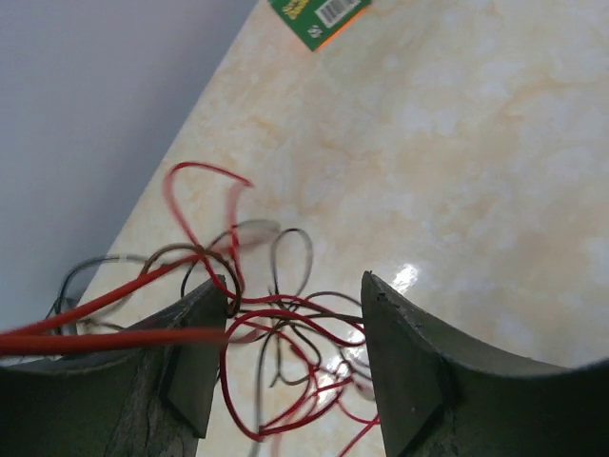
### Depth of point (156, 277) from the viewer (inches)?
16.6 in, roughly.

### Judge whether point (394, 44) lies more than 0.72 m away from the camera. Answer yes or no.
No

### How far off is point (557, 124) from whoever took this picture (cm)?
21.8 cm or so.

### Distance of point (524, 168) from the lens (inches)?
Somewhere near 8.8 in.

